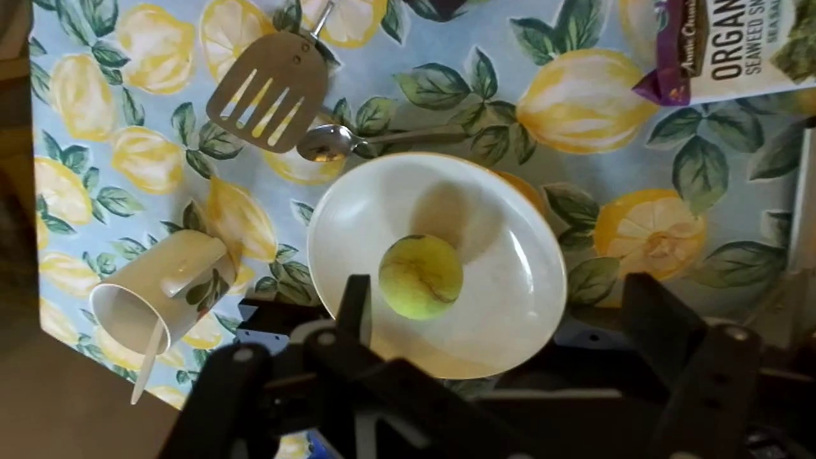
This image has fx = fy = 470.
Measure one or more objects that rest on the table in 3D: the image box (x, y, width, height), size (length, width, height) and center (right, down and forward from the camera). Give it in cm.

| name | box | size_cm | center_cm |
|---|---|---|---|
| metal spoon | [296, 124, 172, 38] | [12.5, 2.6, 2.2] | [-2.1, -6.5, 35.5] |

